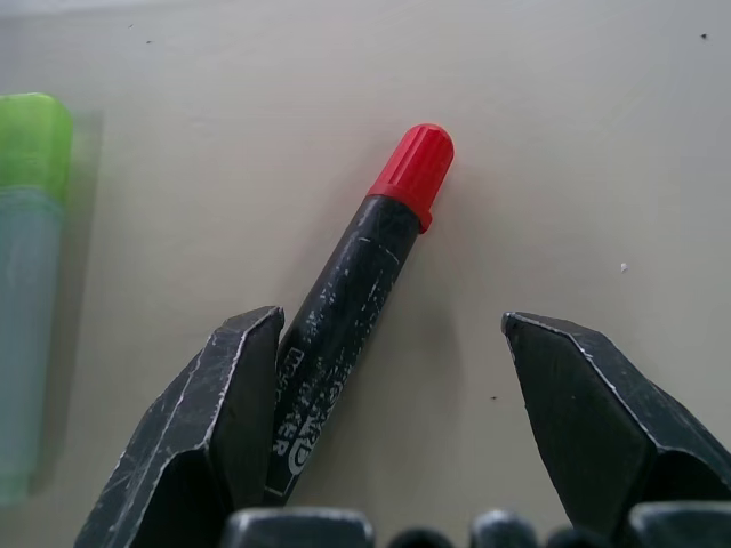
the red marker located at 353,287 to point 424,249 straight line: 1.2 in
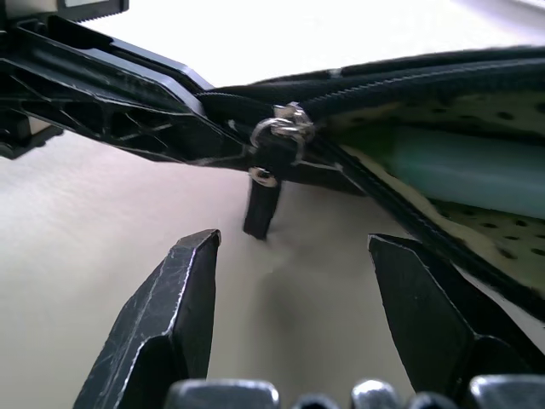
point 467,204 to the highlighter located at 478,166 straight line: 0.4 in
